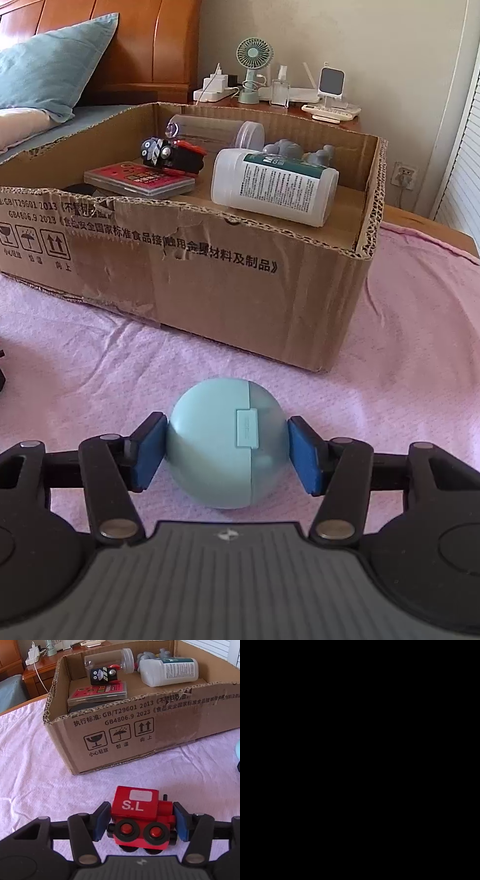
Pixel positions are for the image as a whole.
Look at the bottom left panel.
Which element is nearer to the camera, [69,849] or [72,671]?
[69,849]

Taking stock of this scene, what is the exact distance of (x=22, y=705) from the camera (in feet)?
1.118

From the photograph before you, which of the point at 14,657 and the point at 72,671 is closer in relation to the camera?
the point at 72,671

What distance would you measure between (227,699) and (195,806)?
124 millimetres

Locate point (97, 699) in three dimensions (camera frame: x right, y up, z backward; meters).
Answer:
(-0.034, 0.085, -0.249)

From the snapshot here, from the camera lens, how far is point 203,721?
0.188m

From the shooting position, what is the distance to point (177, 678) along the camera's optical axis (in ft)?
0.830

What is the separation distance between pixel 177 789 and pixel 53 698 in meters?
0.162

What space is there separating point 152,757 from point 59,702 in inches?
5.18

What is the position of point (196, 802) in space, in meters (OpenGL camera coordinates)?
(0.072, -0.041, -0.160)

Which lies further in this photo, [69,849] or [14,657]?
[14,657]

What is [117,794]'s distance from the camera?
14.0 centimetres

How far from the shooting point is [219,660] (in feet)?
0.730

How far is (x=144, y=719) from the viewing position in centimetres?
16.5

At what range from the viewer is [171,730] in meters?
0.185

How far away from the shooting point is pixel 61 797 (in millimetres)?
185

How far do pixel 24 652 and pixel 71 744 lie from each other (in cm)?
110.0
